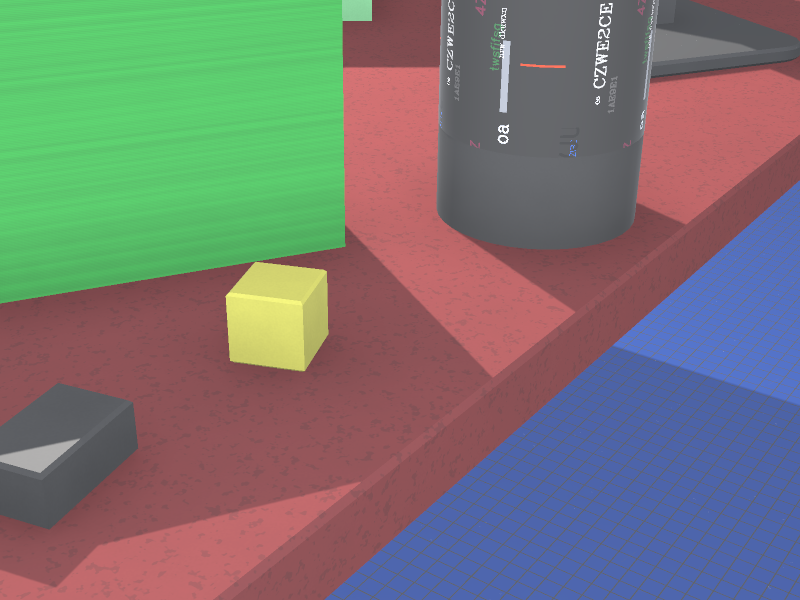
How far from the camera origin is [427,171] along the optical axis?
0.554 metres

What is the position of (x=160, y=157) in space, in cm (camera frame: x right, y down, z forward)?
(-8.9, -5.3, 42.7)

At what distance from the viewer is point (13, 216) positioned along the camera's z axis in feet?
1.361

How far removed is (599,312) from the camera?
0.439 m

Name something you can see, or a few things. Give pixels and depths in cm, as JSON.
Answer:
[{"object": "block", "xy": [61, 452], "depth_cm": 30.9}]

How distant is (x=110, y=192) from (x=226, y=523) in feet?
0.535

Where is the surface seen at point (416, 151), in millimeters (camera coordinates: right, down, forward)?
(8, -75, 580)

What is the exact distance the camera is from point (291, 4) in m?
0.422

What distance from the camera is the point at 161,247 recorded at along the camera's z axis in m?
0.443

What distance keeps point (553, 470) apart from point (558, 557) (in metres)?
0.165

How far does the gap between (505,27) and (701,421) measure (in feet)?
3.834

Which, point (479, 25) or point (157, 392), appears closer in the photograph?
point (157, 392)

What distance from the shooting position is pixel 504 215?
471mm

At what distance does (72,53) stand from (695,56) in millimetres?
434

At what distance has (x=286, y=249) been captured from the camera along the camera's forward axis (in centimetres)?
46.5

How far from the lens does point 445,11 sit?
463 millimetres

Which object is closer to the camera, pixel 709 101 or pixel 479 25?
pixel 479 25

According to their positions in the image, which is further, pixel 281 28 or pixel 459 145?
pixel 459 145
